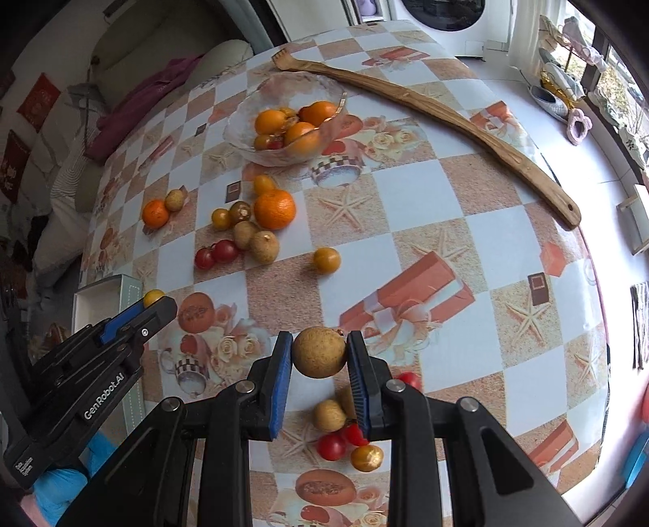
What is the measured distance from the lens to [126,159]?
15.23 inches

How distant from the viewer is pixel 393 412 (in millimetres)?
66

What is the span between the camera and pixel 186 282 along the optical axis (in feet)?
0.79

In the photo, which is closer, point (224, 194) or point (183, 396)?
point (183, 396)

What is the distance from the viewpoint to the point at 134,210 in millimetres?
315

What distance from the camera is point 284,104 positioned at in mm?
245

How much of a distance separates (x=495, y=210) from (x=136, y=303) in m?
0.31

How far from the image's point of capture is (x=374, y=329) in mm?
179

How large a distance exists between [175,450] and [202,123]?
42.8cm

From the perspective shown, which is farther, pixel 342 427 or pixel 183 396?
pixel 183 396

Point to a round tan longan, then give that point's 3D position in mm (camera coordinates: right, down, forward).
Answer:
[319,353], at (1, 34, 108)

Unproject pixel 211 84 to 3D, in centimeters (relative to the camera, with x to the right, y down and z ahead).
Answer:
(-20.4, -36.9, 33.9)

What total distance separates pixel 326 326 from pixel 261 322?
0.187 ft

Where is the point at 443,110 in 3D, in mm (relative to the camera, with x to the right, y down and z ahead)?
(131, -174, 193)

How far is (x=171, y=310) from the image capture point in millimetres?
161

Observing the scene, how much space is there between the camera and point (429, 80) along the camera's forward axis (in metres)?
0.22

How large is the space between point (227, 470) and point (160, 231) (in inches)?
12.49

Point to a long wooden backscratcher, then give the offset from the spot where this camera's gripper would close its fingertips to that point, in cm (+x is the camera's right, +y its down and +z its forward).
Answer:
(438, 118), offset (12.1, -19.8, 6.5)

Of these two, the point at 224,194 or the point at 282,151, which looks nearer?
the point at 282,151
